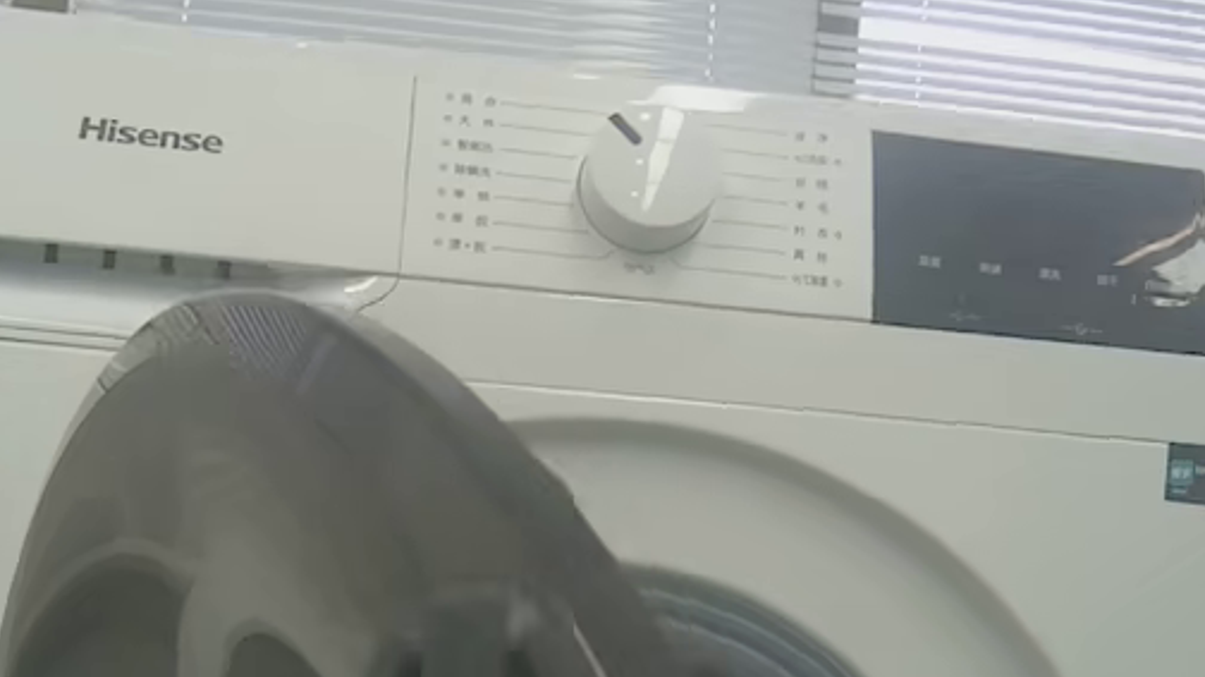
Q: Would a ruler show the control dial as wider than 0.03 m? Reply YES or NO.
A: YES.
